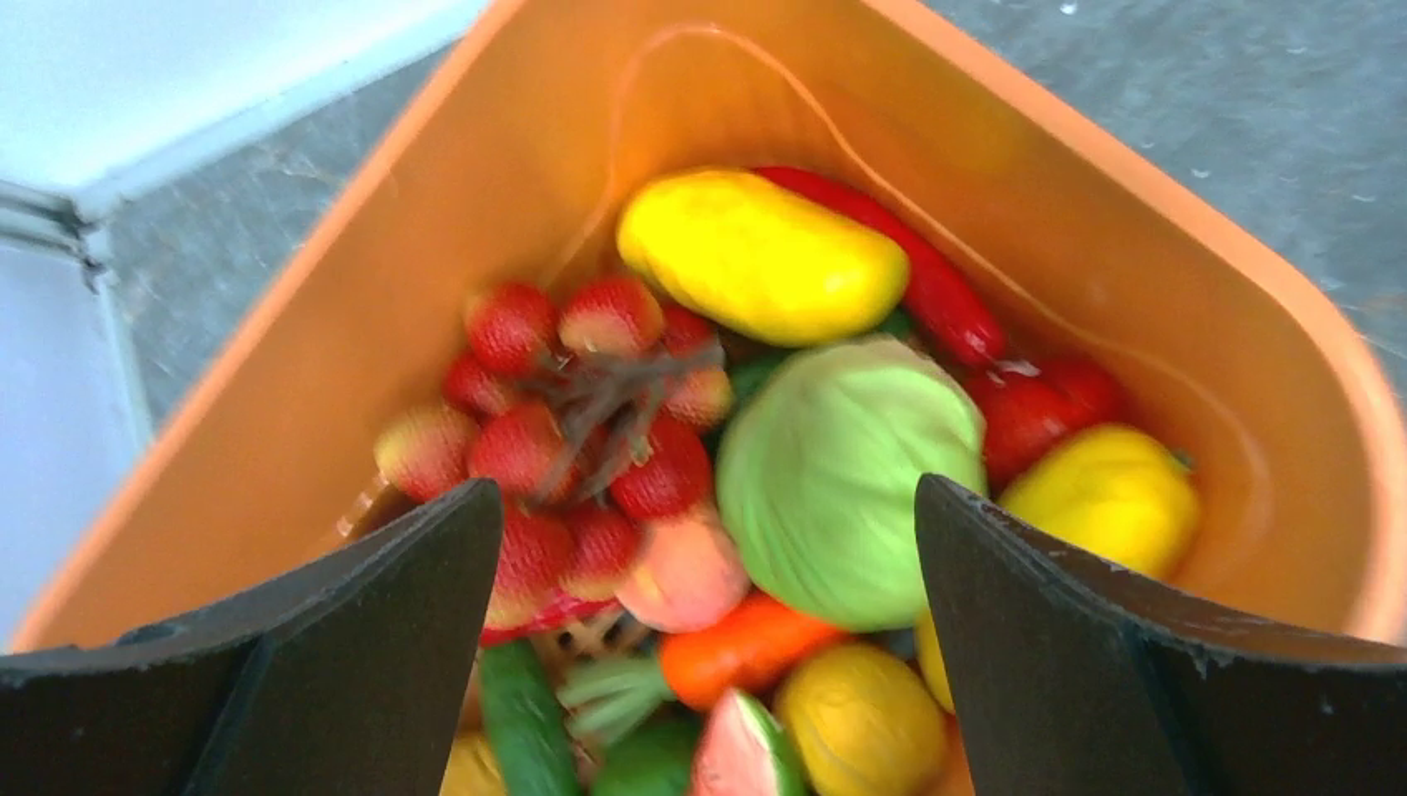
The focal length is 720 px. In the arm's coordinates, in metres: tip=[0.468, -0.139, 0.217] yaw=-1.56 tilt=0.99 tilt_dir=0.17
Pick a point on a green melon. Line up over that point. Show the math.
Green melon: pixel (847, 481)
Spot straight below the gripper: (769, 481)
Error right in the picture ≈ 0.024 m
Error up in the picture ≈ 0.000 m
Picture right, in the arm's axes = (cos(yaw), sin(yaw)) = (cos(-1.56), sin(-1.56)) = (0.011, -1.000)
Picture up, in the arm's axes = (-sin(yaw), cos(yaw)) = (1.000, 0.011)
Move = error right × picture right + error up × picture up = 0.024 × (0.011, -1.000) + 0.000 × (1.000, 0.011) = (0.000, -0.024) m
Goal = tip + move = (0.468, -0.139) + (0.000, -0.024) = (0.468, -0.163) m
Length of the move = √(0.000² + (-0.024)²) = 0.024 m
Lined up already (within 0.02 m)? 0.024 ≥ 0.02, so no
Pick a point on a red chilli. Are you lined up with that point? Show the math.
Red chilli: pixel (946, 299)
Spot straight below the gripper: (769, 481)
Error right in the picture ≈ 0.060 m
Error up in the picture ≈ 0.069 m
Picture right, in the arm's axes = (cos(yaw), sin(yaw)) = (cos(-1.56), sin(-1.56)) = (0.011, -1.000)
Picture up, in the arm's axes = (-sin(yaw), cos(yaw)) = (1.000, 0.011)
Move = error right × picture right + error up × picture up = 0.060 × (0.011, -1.000) + 0.069 × (1.000, 0.011) = (0.070, -0.059) m
Goal = tip + move = (0.468, -0.139) + (0.070, -0.059) = (0.538, -0.198) m
Length of the move = √(0.070² + (-0.059)²) = 0.092 m
Lined up (within 0.02 m)? 0.092 ≥ 0.02, so no
